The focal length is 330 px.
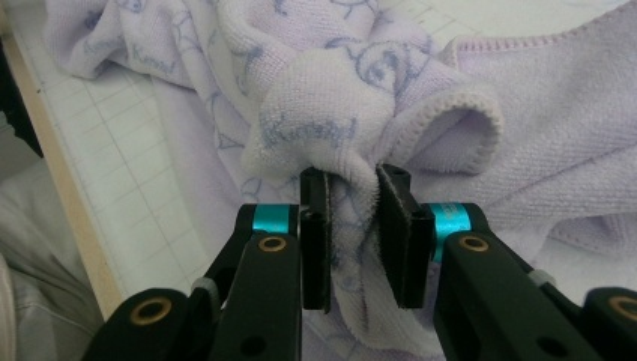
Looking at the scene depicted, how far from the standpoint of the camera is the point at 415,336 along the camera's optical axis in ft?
0.29

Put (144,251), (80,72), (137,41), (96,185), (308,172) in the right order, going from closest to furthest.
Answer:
(308,172), (144,251), (96,185), (137,41), (80,72)

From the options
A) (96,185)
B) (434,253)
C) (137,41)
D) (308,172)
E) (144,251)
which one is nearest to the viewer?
(434,253)

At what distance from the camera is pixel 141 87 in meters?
0.21

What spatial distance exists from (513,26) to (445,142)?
0.518 ft

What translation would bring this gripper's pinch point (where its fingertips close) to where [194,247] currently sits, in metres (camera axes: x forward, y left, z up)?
(0.034, 0.064, -0.024)

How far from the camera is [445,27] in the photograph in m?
0.21

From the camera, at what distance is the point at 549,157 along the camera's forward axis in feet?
0.31

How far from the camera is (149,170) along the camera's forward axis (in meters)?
0.17

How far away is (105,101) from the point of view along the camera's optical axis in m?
0.20

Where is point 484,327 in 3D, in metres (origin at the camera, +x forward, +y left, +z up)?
(0.052, -0.027, -0.024)

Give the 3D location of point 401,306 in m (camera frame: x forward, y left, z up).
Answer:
(0.080, -0.021, -0.031)

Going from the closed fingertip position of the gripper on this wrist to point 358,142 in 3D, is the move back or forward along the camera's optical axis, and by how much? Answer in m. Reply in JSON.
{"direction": "back", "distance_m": 0.018}

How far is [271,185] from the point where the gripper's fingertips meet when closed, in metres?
0.04

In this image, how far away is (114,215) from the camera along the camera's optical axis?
0.16 meters

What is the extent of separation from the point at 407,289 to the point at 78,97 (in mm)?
232

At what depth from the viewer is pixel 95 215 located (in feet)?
0.52

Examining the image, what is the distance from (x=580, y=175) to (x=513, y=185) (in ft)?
0.06

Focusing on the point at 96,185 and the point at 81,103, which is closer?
the point at 96,185

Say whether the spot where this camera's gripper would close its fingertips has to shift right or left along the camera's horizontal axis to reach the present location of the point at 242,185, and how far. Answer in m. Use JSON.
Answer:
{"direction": "left", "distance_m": 0.044}

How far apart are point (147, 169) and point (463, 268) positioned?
163mm

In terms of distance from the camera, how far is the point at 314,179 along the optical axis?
0.09 metres

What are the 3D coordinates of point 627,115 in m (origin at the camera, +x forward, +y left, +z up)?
(0.087, -0.083, 0.018)

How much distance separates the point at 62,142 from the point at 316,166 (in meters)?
0.17

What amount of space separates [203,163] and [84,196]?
0.06 meters

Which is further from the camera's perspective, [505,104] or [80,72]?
[80,72]
